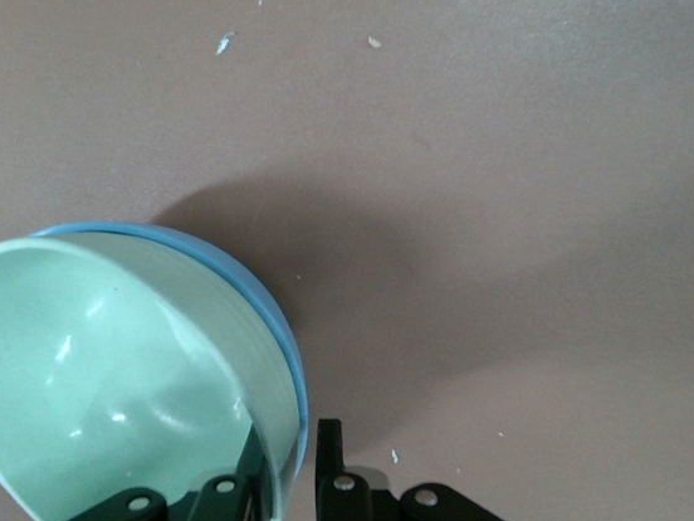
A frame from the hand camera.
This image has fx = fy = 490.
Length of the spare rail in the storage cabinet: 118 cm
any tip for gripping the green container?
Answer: Pinch its rim, keep the grip light.
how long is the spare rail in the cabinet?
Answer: The spare rail is 118 cm long.
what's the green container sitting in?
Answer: It's nested inside a blue one.
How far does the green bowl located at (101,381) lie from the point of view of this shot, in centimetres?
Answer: 19.6
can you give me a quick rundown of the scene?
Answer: A pale green container is nested in a blue one at the lower left, and the black gripper fingers are around its side. The surface is plain brownish grey with a few small pale flecks and a soft shadow. The rest of the view is empty.
